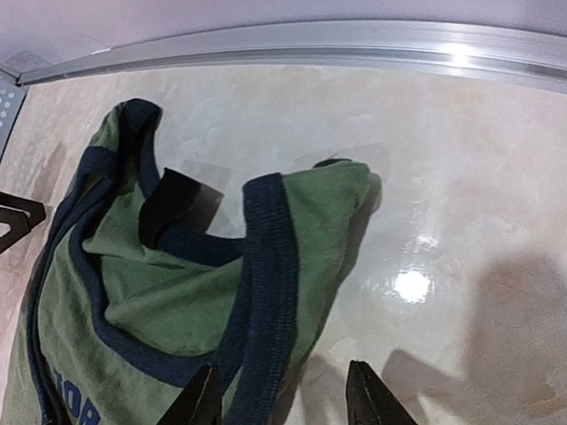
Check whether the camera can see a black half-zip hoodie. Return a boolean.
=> False
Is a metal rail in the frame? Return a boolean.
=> True
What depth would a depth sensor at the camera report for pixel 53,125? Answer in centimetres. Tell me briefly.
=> About 31.8 centimeters.
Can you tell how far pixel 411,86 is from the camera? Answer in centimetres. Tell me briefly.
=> Approximately 14.5 centimeters.
